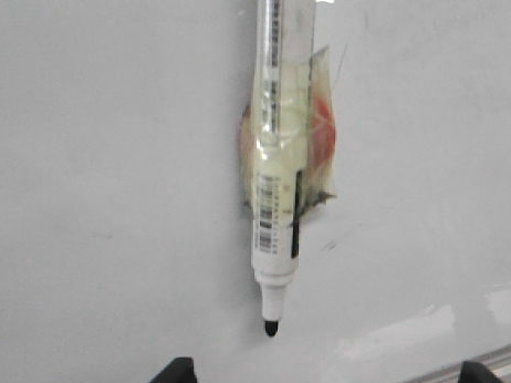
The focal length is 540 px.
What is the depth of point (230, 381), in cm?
21.3
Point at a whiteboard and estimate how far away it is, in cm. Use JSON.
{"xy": [504, 210], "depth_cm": 21.2}
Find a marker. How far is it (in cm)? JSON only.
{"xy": [285, 21], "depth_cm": 14.6}
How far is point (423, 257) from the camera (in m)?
0.211
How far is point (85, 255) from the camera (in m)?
0.181
